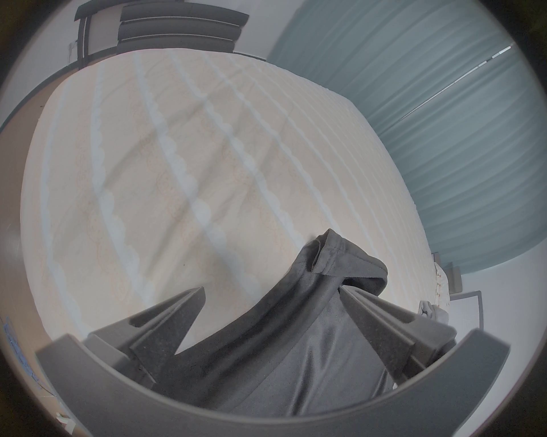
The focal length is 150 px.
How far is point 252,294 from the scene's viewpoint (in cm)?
12.5

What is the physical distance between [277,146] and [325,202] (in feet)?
0.363

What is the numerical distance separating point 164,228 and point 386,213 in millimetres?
481

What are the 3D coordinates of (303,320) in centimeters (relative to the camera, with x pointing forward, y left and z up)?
(13.1, -3.2, -10.6)

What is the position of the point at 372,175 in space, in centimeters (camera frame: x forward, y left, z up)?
(39.2, -30.8, 13.3)

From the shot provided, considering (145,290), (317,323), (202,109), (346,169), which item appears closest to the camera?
(145,290)

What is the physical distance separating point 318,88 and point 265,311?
0.798 metres

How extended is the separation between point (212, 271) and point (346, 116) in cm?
73.1

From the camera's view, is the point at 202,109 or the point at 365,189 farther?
the point at 365,189

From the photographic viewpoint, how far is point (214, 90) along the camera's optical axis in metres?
0.185

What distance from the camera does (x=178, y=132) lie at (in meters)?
0.136

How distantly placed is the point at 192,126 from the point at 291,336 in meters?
0.257

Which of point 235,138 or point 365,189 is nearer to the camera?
point 235,138

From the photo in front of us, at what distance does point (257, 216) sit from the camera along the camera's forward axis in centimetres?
15.4

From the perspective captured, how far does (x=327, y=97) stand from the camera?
0.511m

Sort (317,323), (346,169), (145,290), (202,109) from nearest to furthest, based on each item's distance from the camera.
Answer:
(145,290)
(317,323)
(202,109)
(346,169)

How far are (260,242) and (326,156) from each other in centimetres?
22.7

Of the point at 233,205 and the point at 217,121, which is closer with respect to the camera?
the point at 233,205

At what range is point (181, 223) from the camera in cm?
11.4

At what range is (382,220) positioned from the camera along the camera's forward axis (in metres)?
0.323

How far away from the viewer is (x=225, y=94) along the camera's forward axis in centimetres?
19.4

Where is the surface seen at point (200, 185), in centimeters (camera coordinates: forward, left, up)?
(13.3, 7.0, 3.2)

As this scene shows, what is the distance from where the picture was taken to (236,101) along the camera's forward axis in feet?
0.656
